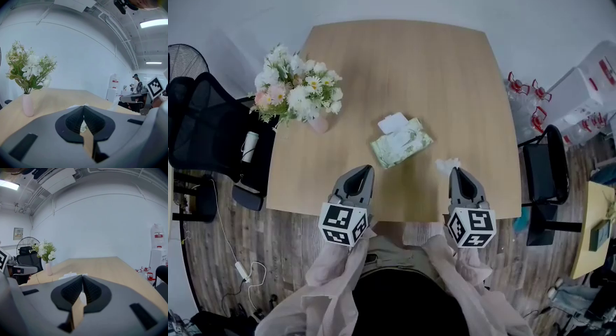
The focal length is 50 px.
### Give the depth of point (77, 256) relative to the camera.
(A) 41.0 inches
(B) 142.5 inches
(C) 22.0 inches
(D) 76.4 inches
(A) 41.0 inches

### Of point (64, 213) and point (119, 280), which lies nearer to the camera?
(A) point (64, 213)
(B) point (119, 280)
(B) point (119, 280)

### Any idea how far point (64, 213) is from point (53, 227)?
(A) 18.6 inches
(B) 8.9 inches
(A) 18.6 inches

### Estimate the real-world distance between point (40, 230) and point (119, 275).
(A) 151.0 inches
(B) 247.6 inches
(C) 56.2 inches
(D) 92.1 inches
(D) 92.1 inches

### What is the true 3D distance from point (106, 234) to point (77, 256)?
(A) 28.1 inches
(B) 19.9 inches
(A) 28.1 inches

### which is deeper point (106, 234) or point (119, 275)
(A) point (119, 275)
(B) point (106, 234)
(B) point (106, 234)

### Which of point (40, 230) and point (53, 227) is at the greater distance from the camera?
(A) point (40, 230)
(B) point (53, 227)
(A) point (40, 230)

